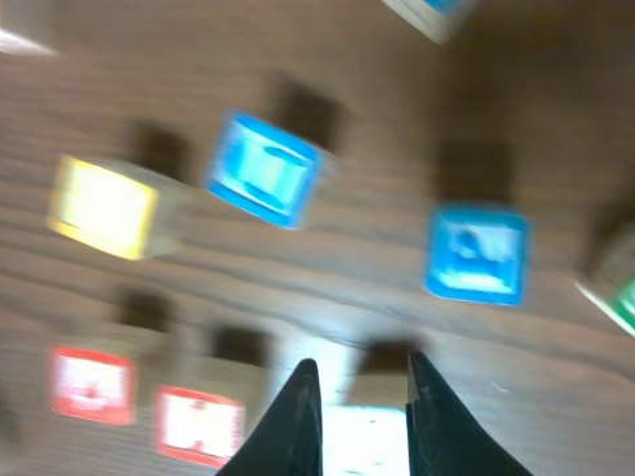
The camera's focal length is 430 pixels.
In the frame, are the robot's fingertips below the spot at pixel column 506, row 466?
no
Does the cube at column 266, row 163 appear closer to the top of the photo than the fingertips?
yes
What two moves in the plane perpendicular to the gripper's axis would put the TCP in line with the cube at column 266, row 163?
0.03 m to the left / 0.03 m up
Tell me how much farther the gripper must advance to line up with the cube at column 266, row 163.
0.07 m
